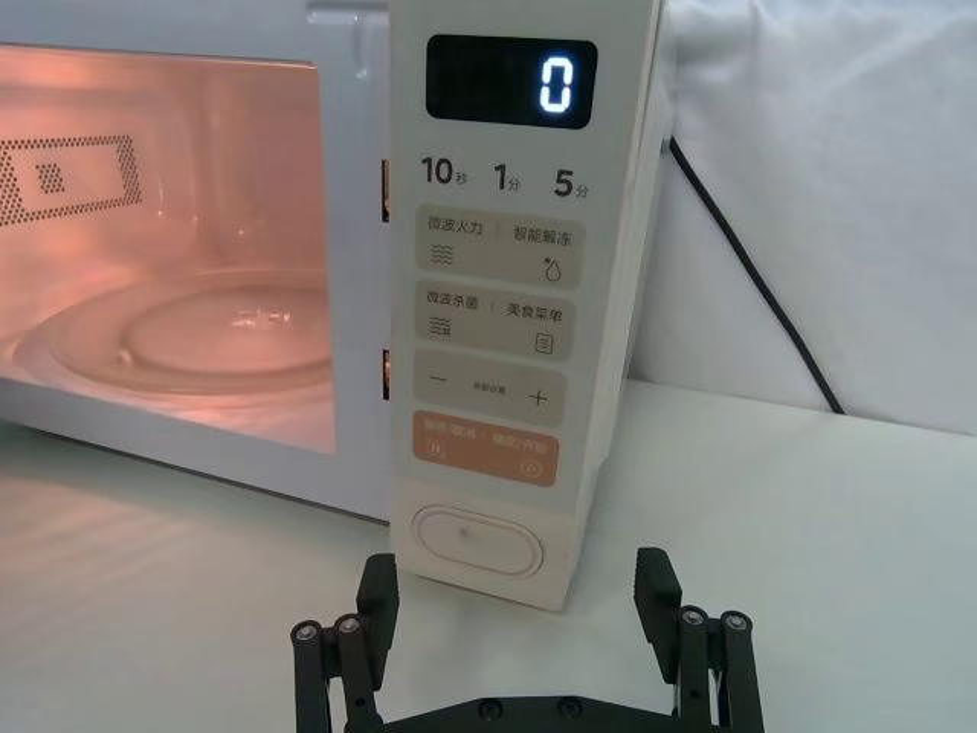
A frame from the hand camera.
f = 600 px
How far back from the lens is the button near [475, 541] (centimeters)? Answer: 25.2 centimeters
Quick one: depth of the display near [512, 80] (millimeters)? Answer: 179 millimeters
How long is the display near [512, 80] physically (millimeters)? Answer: 51 millimeters
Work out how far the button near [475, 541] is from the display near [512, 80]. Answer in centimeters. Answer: 17.5 centimeters
